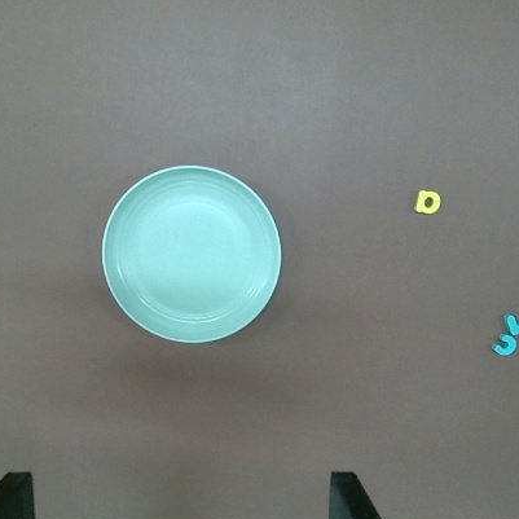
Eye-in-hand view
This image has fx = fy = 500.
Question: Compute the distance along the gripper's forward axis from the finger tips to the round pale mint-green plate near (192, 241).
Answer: Around 412 mm.

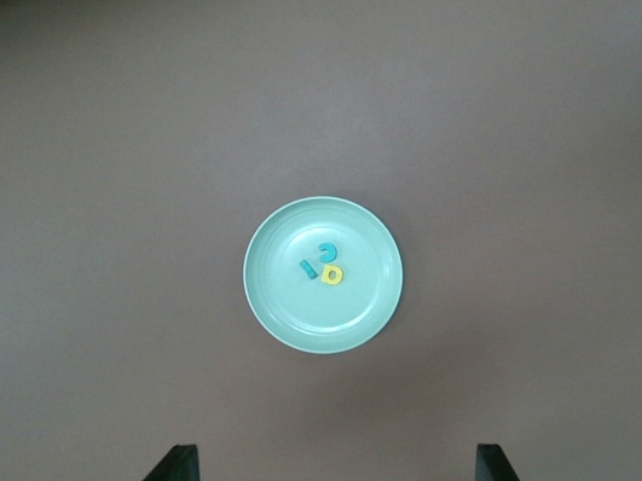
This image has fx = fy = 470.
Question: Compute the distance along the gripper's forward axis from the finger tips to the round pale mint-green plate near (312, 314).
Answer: Around 439 mm.

